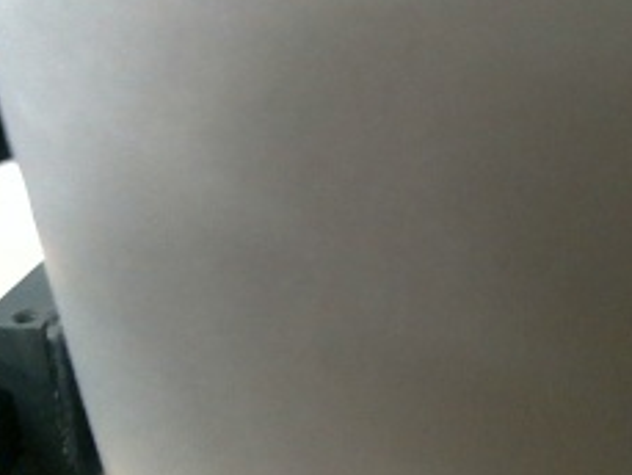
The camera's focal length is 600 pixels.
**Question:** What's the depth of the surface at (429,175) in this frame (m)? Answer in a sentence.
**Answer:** The surface at (429,175) is at a depth of 0.044m.

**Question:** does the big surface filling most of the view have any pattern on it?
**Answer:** no, it looks plain and greyish with just a soft shift from lighter on the left to darker on the right.

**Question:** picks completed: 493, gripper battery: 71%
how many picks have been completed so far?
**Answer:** 493 picks have been completed.

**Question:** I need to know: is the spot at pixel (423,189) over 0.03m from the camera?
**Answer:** Yes.

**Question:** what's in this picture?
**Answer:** a blurry, plain grey-brown surface fills almost the whole view, with a bit of a dark part and a bright white patch along the left edge.

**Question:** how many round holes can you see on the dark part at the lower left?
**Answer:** just one

